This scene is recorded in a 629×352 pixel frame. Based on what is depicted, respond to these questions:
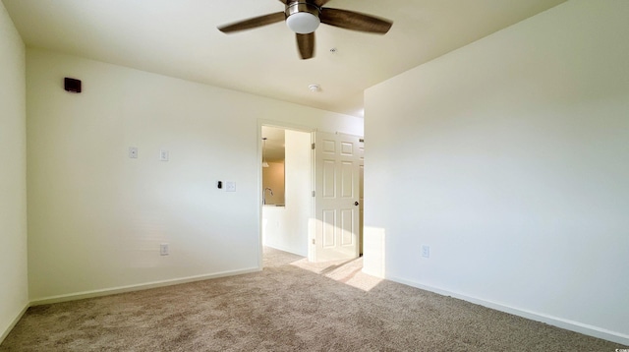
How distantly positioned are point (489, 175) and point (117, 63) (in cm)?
372

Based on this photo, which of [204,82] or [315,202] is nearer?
[204,82]

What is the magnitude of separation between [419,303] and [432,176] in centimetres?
122

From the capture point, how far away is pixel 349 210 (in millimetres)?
4539

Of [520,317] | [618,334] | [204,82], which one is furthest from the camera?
[204,82]

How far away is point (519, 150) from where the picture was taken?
2.24 metres

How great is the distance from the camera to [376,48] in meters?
2.58

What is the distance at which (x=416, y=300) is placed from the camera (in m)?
2.61

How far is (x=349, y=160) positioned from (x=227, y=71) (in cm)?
234

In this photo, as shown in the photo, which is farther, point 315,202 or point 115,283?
point 315,202

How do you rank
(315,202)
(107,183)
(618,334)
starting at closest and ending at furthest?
1. (618,334)
2. (107,183)
3. (315,202)

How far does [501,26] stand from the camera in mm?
2281

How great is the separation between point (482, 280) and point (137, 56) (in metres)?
3.80

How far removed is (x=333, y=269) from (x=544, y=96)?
288cm

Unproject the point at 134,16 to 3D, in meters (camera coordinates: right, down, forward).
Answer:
(-1.34, -1.19, 2.09)

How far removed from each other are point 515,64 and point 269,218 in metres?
4.52

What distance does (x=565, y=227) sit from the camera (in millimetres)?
2002

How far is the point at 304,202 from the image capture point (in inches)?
181

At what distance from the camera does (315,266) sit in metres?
3.91

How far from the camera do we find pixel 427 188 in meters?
2.90

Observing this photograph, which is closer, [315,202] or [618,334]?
[618,334]

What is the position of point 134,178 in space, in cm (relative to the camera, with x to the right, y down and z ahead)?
(-189, 3, 294)

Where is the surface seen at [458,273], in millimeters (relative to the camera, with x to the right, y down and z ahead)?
(1349, 916, 2629)
